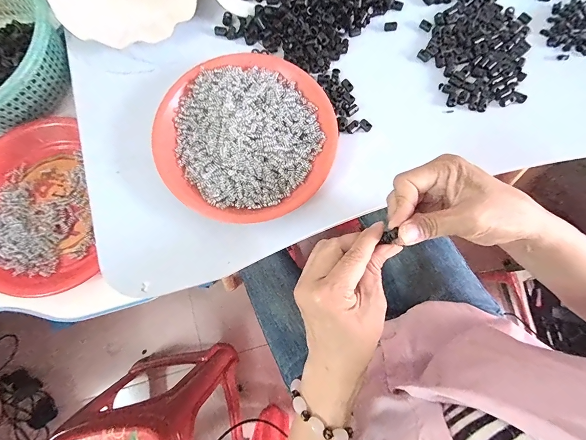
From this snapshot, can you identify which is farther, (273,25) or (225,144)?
(273,25)

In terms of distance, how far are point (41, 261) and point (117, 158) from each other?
17.4 centimetres

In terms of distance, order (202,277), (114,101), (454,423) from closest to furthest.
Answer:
(454,423), (202,277), (114,101)

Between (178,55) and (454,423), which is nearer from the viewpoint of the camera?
(454,423)

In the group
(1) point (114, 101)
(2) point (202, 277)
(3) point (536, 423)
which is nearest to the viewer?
(3) point (536, 423)

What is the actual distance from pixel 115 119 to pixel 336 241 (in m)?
0.303

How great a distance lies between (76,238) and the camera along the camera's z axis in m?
0.393

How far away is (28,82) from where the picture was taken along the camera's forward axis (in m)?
0.367

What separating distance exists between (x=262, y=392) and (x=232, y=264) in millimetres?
762

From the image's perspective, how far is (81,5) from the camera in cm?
36.0

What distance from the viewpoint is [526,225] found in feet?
0.765

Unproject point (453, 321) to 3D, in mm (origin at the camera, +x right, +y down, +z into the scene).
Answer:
(201, 126, 375)

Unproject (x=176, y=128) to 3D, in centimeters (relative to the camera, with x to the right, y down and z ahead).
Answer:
(-13.0, -10.2, 33.7)

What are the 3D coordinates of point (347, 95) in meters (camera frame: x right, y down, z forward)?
(0.065, -0.149, 0.360)

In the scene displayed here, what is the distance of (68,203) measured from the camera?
396 millimetres

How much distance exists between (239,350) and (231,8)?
0.897 m

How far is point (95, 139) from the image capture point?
347 mm

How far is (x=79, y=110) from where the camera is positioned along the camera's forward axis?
13.93 inches

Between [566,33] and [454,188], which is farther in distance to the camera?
[566,33]

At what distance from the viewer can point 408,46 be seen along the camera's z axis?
38.4cm

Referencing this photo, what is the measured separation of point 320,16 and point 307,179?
0.205 meters

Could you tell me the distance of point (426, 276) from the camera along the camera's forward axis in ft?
1.446

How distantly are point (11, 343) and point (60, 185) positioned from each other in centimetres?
87.1
